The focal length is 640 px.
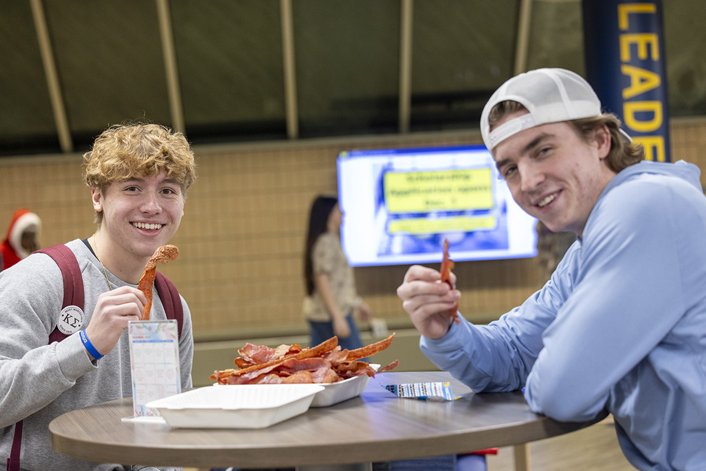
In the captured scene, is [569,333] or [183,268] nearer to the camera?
[569,333]

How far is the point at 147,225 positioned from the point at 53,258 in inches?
9.5

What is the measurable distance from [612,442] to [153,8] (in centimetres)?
490

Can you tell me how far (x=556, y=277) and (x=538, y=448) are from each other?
8.85 ft

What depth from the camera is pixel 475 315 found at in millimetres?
5855

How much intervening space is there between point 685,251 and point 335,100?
5.14m

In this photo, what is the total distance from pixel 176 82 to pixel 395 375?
472 cm

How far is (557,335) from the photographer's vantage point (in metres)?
1.12

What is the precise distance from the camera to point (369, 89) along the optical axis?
602cm

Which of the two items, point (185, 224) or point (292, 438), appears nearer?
point (292, 438)

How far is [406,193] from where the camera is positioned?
5.78 metres

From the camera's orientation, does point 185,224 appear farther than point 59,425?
Yes

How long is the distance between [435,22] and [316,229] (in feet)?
8.27

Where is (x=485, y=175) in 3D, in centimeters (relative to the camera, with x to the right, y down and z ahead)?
(120, -54, 580)

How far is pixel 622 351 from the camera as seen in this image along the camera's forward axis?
1083 mm

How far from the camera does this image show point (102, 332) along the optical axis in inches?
52.2

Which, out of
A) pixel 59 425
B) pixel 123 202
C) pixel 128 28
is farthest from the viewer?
pixel 128 28

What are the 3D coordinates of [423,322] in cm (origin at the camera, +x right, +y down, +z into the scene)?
(14, 18, 129)

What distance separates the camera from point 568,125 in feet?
4.29

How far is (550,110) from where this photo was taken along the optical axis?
50.9 inches

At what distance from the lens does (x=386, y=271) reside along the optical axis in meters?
5.93

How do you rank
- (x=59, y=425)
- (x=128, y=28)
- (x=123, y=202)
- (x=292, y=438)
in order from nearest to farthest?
(x=292, y=438)
(x=59, y=425)
(x=123, y=202)
(x=128, y=28)

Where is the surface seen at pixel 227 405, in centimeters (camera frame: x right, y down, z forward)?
(-23, 31, 115)
